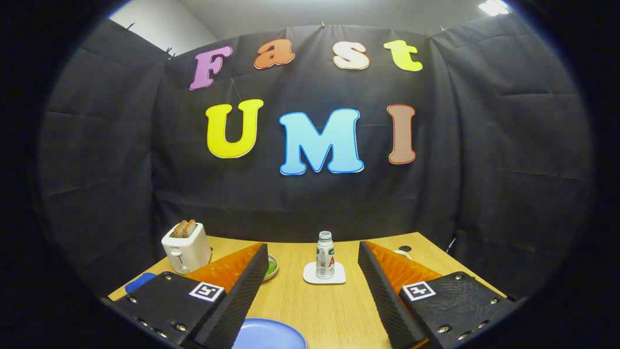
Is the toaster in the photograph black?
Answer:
No, the toaster is white.
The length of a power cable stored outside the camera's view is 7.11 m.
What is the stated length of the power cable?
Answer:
The stated length of the power cable is 7.11 m.
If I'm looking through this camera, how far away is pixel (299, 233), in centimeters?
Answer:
86.5 centimetres
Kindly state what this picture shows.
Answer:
The picture shows a gripper's view of a wooden table set with a toaster, a bottle and a blue plate in front of a black backdrop with colourful letters.
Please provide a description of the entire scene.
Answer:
A wooden table stands before a black fabric backdrop decorated with large colourful letters. On the table are a white toaster holding bread, a bottle on a white coaster, a blue plate and a few other small items. The two jaws of a gripper, each bearing a black-and-white square marker, extend into the foreground.
